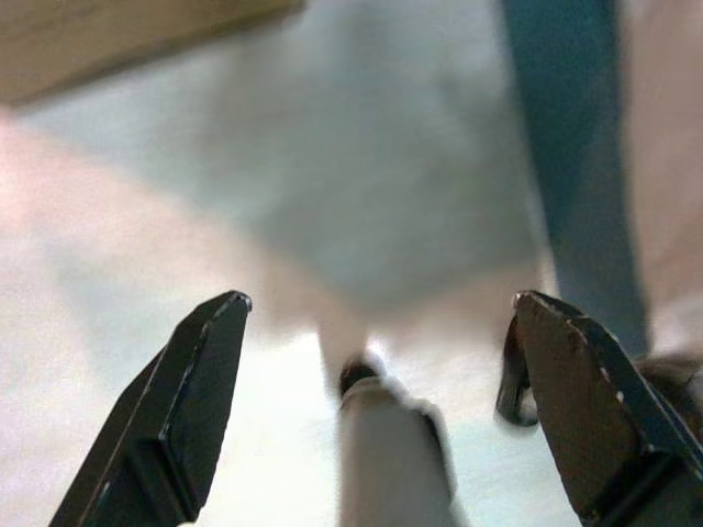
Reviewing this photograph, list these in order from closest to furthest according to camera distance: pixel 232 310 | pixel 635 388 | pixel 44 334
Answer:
pixel 635 388 → pixel 232 310 → pixel 44 334

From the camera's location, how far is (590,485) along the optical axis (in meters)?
0.077

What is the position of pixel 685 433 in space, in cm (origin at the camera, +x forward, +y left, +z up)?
(6.7, -5.0, -2.6)

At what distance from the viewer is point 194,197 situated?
2.039 feet

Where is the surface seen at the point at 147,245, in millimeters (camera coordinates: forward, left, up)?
(615, 284, 20)

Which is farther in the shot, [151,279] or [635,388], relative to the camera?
[151,279]

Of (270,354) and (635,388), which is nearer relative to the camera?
(635,388)

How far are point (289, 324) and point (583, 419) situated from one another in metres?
0.570

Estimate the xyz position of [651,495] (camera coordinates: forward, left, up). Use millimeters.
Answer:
(66, -44, -35)

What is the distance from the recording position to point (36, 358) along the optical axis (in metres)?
0.605

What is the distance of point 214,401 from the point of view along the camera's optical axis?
0.281ft

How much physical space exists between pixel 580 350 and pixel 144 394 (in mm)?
77

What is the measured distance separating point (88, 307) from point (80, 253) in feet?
0.249

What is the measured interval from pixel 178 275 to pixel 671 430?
62.2 centimetres

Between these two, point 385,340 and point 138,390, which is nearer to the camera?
point 138,390

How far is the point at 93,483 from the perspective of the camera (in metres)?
0.061

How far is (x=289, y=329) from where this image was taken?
2.066 ft

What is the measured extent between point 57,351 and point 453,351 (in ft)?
1.788

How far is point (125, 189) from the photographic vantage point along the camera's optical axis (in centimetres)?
61.6

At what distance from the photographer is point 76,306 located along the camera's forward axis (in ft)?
1.994

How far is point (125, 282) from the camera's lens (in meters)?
0.611

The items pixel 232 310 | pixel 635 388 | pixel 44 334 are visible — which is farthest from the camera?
pixel 44 334

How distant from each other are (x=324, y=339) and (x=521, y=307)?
537mm
